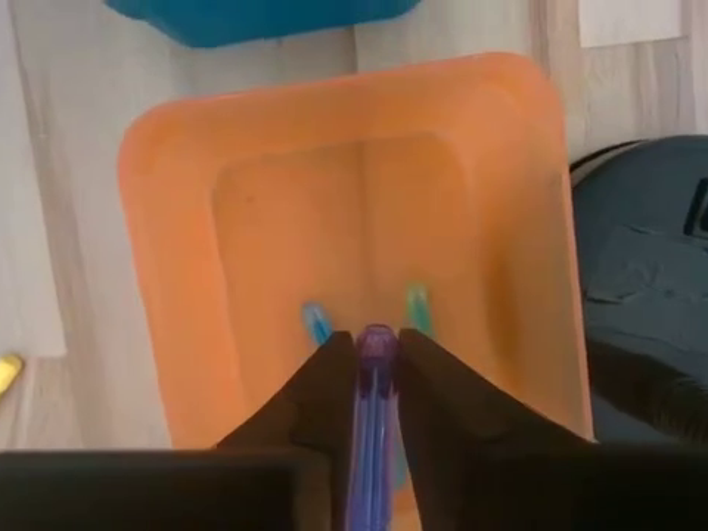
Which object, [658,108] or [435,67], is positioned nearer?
[435,67]

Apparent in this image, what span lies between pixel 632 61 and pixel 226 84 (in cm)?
16.9

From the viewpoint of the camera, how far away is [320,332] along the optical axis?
20.5cm

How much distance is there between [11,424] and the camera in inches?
8.00

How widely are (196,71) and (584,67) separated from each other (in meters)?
0.161

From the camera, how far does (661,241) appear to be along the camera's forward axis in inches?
7.06

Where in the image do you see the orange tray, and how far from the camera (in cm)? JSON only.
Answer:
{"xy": [171, 295], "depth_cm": 20.2}

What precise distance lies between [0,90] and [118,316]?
0.105 meters

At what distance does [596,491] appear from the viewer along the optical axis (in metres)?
0.041

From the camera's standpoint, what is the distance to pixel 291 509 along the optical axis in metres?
0.036

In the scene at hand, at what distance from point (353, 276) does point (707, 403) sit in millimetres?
131

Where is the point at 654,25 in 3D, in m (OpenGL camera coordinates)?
(0.124, 0.100, -0.204)

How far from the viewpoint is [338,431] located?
63mm

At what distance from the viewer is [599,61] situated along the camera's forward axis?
0.669ft

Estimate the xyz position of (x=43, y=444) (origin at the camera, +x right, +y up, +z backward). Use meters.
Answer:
(-0.139, -0.080, -0.205)

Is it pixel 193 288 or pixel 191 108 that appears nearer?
pixel 191 108

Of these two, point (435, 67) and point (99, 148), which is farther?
point (99, 148)

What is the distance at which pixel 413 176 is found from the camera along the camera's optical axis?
20.3cm

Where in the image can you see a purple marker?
(376, 406)
